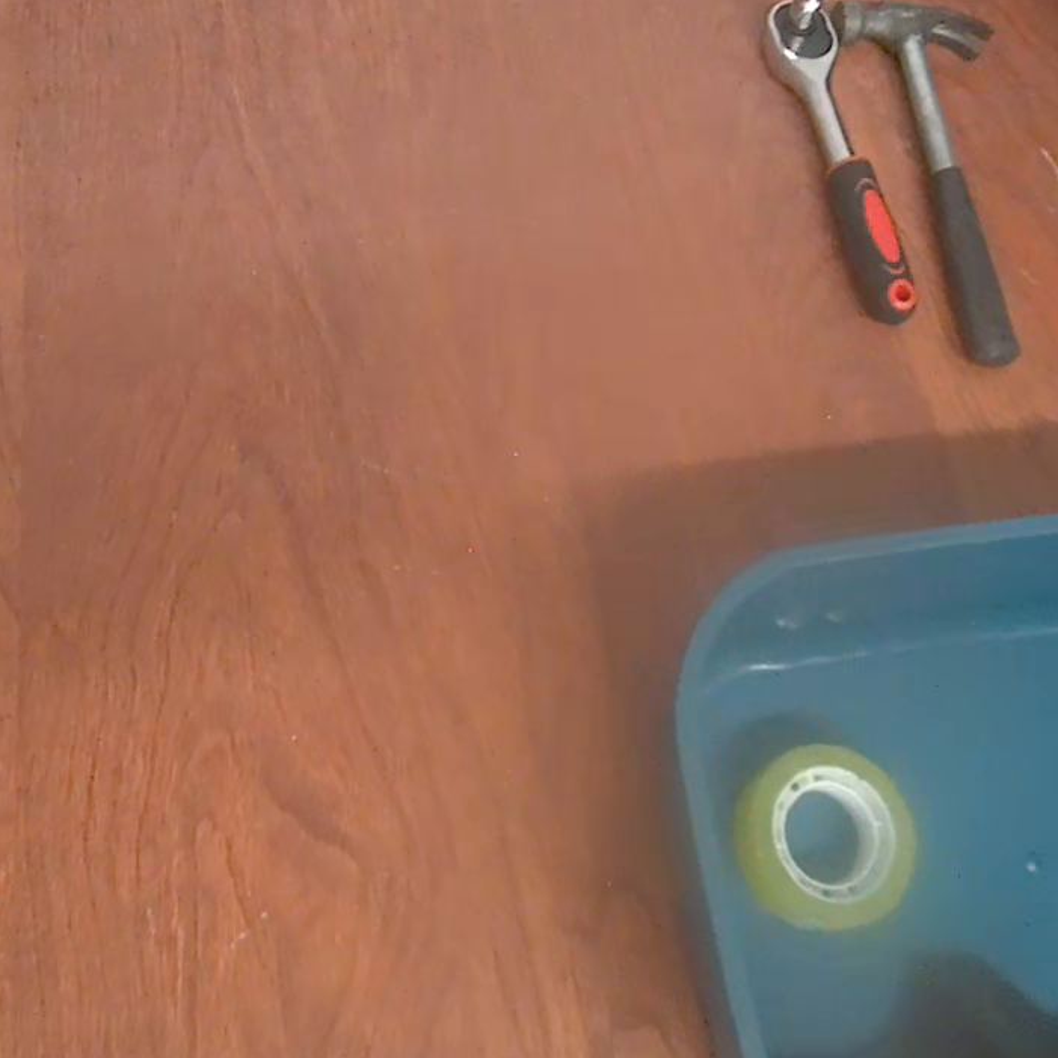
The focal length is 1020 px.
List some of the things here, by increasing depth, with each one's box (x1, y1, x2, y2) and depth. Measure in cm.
- yellow tape roll: [735, 744, 916, 931], 29.9 cm
- hammer: [838, 2, 1019, 367], 38.6 cm

